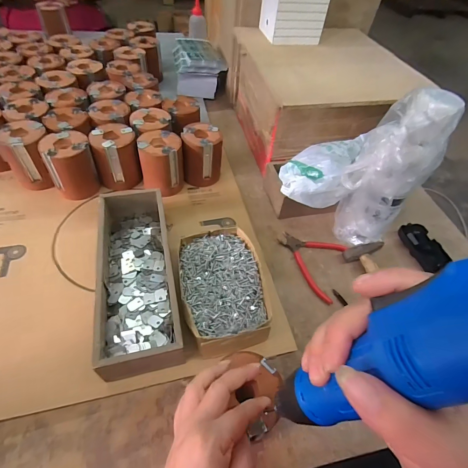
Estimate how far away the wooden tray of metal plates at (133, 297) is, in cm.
45.3
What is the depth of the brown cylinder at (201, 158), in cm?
60.7
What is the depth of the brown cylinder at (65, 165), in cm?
56.2
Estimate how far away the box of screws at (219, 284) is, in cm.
45.2
